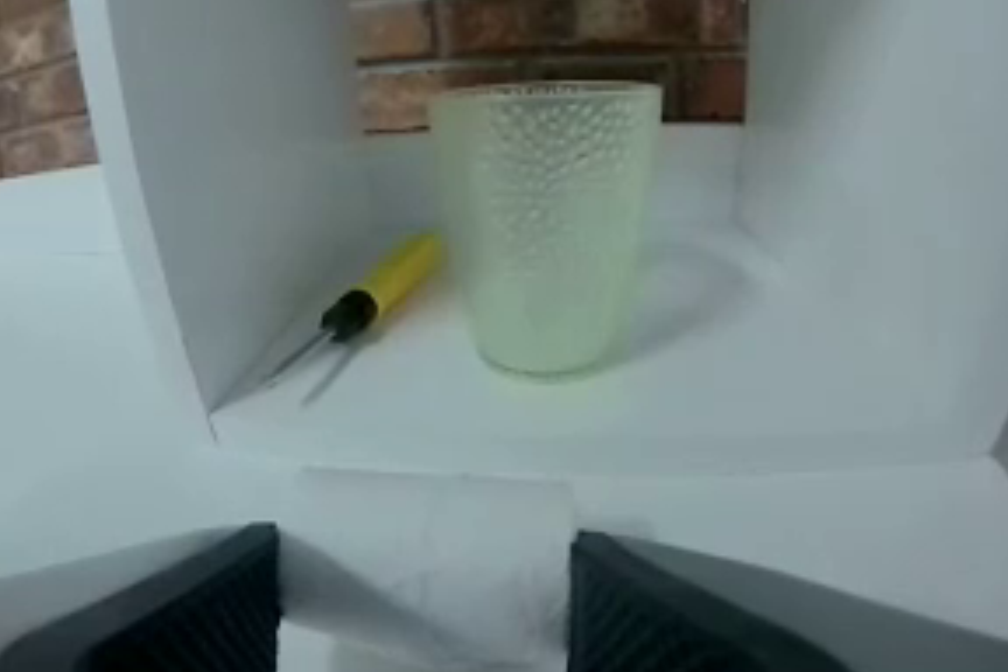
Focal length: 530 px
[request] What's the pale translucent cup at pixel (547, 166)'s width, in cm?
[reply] Approximately 6.6 centimetres
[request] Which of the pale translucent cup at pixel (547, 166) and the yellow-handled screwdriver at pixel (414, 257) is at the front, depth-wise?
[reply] The pale translucent cup
